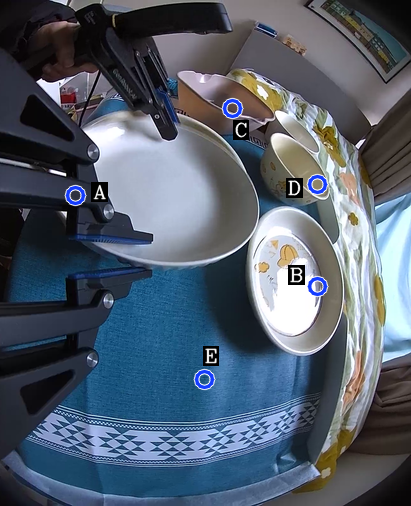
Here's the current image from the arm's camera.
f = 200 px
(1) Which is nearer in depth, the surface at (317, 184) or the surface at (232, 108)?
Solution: The surface at (317, 184)
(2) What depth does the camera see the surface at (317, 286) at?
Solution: 0.227m
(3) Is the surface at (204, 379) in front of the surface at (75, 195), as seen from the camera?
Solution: No
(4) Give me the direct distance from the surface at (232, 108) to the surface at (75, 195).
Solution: 0.356m
